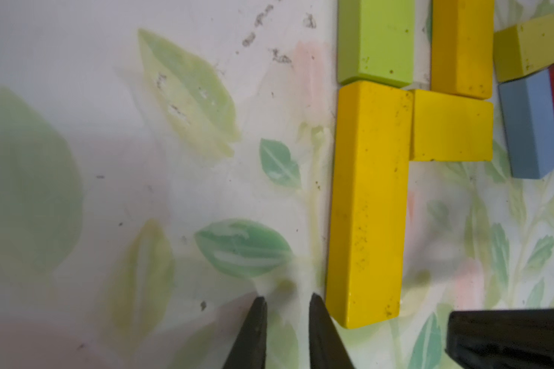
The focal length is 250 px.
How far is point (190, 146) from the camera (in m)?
0.085
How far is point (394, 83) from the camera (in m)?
0.107
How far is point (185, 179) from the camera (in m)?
0.084
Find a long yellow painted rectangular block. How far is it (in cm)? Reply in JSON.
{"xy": [366, 204], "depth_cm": 9.9}
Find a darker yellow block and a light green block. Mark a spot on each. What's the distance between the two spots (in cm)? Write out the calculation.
Darker yellow block: at (462, 29), depth ≈ 12.3 cm
Light green block: at (376, 17), depth ≈ 9.9 cm
Difference across the image ≈ 5.1 cm
Depth difference = 12.3 - 9.9 = 2.4 cm
Total distance = √(difference across the image² + depth difference²) = √(5.1² + 2.4²) = 5.6 cm
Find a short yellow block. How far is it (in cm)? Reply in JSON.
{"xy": [453, 127], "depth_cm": 12.0}
